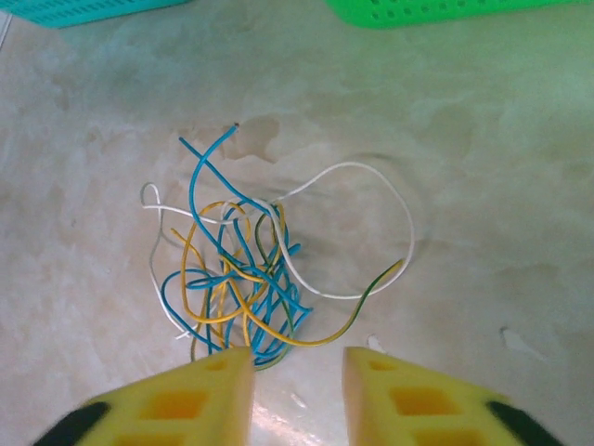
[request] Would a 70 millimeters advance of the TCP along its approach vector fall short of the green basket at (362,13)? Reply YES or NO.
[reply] YES
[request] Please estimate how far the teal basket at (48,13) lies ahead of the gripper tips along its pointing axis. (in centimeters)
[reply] 28.0 centimeters along the approach axis.
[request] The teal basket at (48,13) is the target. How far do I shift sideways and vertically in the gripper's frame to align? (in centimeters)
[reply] The in-plane displacement from the gripper axis to the teal basket at (48,13) amounts to 20.6 centimeters to the left and 10.1 centimeters up.
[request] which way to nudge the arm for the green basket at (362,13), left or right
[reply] I'd say right.
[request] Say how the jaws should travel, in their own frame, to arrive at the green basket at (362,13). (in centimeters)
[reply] You'd move 3.0 centimeters to the right, 8.8 centimeters up and 12.4 centimeters forward.
